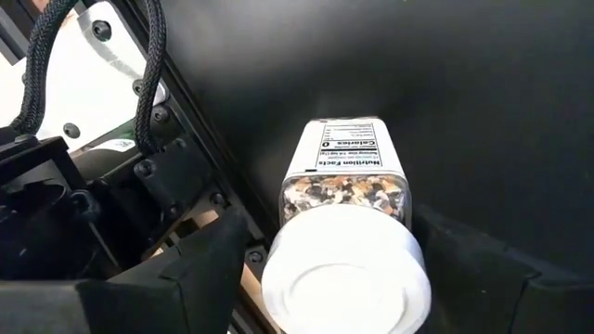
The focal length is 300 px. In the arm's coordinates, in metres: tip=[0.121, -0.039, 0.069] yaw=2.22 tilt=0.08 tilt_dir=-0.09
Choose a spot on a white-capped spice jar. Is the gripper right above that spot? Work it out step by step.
White-capped spice jar: pixel (345, 282)
Where the gripper would land: (327, 222)
Gap right in the picture ~ 0.003 m
Gap up in the picture ~ 0.007 m, ignoring height (the point only appears below the landing spot because of the viewpoint)
Picture right, in the arm's axes = (cos(yaw), sin(yaw)) = (cos(2.22), sin(2.22)) = (-0.605, 0.797)
Picture up, in the arm's axes = (-sin(yaw), cos(yaw)) = (-0.797, -0.605)
Move = gap right * picture right + gap up * picture up = 0.003 * (-0.605, 0.797) + 0.007 * (-0.797, -0.605) = (-0.007, -0.002) m
Target = tip + move = (0.121, -0.039) + (-0.007, -0.002) = (0.114, -0.041) m
Length of the move = sqrt((-0.007)**2 + (-0.002)**2) = 0.007 m
Lined up (within 0.02 m)? 0.007 < 0.02, so yes
